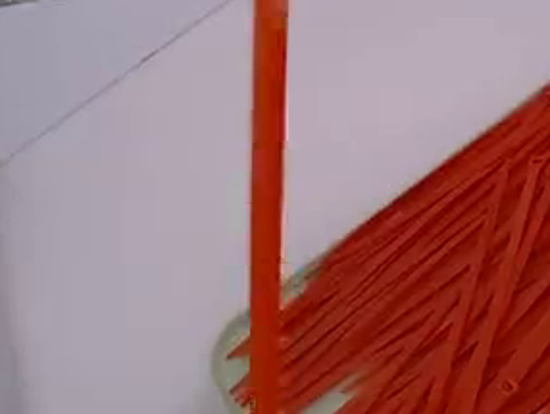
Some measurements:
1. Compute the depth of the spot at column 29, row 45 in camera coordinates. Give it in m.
0.751 m.
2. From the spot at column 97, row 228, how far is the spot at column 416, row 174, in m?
0.275 m.
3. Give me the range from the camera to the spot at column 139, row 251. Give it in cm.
57.8 cm.
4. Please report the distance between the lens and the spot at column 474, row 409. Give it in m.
0.346 m.
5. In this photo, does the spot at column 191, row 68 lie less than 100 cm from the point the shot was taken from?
Yes.
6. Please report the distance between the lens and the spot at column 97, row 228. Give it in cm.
62.7 cm.
